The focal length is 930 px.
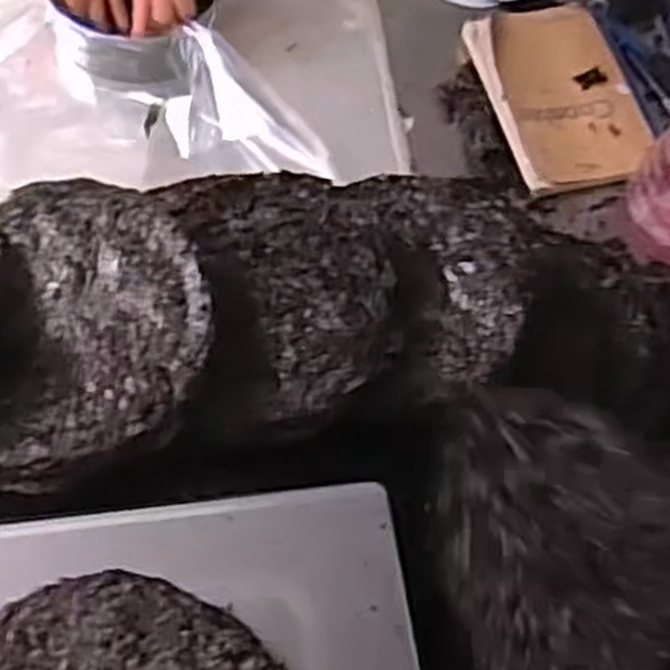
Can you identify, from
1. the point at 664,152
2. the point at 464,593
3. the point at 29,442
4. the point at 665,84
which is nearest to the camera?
the point at 464,593

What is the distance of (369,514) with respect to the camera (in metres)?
0.561

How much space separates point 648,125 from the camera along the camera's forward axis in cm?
91.3

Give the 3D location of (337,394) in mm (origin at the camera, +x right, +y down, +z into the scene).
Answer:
(1, 39, 610)

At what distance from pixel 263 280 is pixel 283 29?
0.376m

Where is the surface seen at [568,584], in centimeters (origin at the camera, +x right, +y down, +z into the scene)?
(9.9, 10.6, 40.6)

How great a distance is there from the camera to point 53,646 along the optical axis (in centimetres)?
48.8

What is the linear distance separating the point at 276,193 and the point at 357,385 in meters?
0.167

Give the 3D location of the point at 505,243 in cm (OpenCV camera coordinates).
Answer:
(12.3, -6.7, 68.8)

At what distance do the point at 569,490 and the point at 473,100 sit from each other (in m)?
0.607

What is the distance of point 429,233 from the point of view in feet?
2.314

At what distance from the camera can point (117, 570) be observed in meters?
0.508

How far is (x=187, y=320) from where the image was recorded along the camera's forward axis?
0.584 metres

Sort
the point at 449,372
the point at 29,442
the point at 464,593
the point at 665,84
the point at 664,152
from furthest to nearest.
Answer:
the point at 665,84
the point at 664,152
the point at 449,372
the point at 29,442
the point at 464,593

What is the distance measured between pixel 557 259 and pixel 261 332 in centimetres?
28.8

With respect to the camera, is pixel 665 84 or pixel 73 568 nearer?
pixel 73 568

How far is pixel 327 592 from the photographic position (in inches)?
21.28

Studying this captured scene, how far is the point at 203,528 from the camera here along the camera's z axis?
1.787 feet

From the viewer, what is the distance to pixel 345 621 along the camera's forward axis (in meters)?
0.533

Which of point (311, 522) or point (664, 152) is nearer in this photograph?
point (311, 522)

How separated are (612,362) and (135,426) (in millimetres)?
387

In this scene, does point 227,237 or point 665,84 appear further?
point 665,84

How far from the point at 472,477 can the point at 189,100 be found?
0.522 m
